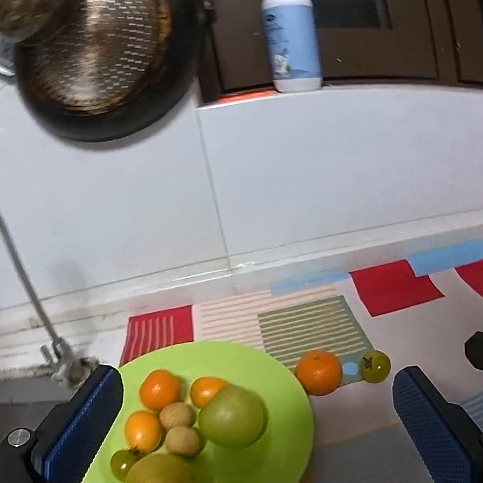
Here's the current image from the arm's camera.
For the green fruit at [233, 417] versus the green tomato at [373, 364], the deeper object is the green tomato.
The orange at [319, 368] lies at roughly 10.7 inches from the camera.
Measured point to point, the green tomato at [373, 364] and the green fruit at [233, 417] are 5.2 inches apart.
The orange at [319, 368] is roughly 1.5 inches across.
